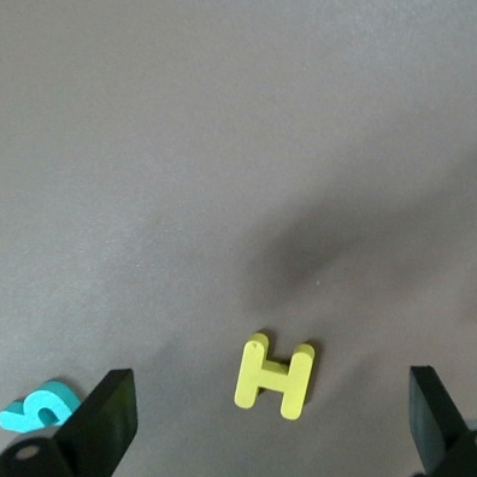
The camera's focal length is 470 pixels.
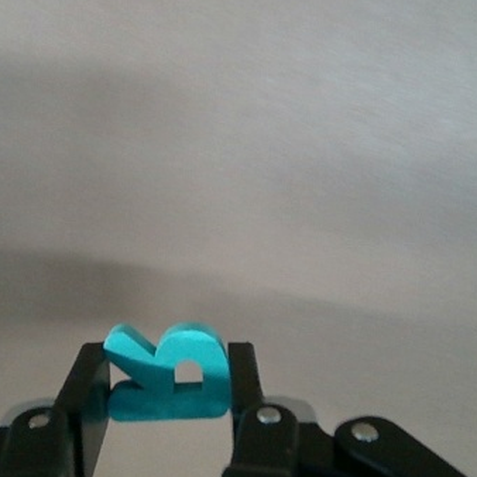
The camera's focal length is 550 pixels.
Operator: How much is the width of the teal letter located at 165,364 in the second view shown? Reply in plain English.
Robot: Looks like 2.8 centimeters.
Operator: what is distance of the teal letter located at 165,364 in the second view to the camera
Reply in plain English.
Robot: Its depth is about 14.4 centimeters.
